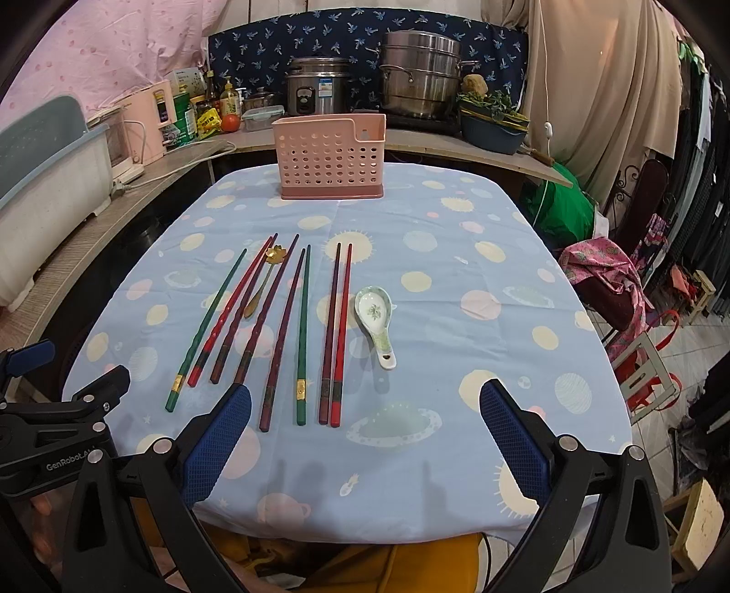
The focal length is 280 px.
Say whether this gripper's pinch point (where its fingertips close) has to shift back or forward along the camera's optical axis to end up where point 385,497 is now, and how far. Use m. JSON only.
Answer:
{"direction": "forward", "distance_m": 0.040}

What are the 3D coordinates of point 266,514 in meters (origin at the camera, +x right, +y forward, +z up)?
(-0.073, 0.154, -0.151)

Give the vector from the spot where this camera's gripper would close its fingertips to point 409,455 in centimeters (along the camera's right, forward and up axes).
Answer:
(3.1, 6.3, -7.7)

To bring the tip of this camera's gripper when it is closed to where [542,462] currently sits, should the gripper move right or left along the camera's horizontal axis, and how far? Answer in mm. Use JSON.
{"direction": "right", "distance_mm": 49}

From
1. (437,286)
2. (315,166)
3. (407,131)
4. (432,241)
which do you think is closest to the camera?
(437,286)

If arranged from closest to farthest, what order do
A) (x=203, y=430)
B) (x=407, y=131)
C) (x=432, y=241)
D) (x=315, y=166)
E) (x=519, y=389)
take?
(x=203, y=430), (x=519, y=389), (x=432, y=241), (x=315, y=166), (x=407, y=131)

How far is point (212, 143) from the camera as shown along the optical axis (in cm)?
61.0

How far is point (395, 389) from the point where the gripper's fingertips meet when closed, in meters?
0.11

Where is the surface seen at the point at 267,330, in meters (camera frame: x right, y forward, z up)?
(-0.100, 0.271, -0.025)

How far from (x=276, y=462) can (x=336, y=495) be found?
5.1cm

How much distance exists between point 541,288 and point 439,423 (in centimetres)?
24.0

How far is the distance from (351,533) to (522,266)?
0.38 m

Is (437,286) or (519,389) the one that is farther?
(437,286)

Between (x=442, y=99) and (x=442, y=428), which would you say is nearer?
(x=442, y=428)

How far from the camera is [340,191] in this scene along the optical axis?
463mm

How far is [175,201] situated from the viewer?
617 mm

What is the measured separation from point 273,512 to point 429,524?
0.11 m

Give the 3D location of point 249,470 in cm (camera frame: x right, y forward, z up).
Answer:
(-9.0, 17.7, -12.5)

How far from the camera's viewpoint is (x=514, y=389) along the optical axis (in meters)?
0.23

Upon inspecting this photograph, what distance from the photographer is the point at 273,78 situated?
0.93m

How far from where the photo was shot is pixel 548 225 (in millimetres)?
849

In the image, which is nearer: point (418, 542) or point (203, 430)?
point (203, 430)

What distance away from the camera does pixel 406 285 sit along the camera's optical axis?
31.9cm

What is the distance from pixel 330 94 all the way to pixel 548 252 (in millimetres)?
872

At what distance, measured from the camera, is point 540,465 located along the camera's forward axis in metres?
0.06

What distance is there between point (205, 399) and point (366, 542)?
180mm

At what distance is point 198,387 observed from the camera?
8.76 inches
